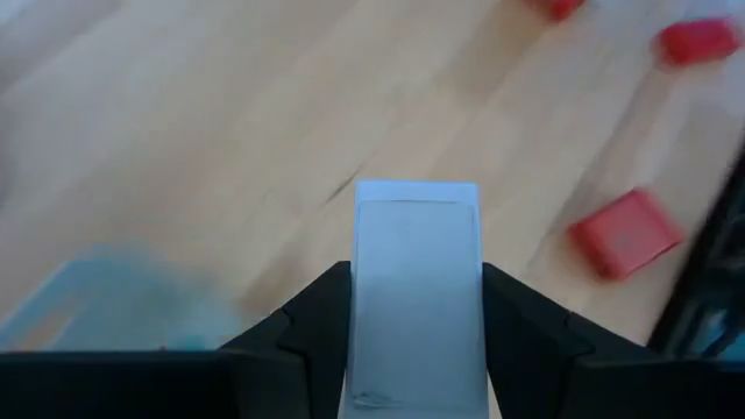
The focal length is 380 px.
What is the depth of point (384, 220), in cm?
10.5
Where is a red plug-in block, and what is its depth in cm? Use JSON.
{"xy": [626, 233], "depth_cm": 25.0}
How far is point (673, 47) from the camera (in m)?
0.327
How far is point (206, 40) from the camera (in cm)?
30.0
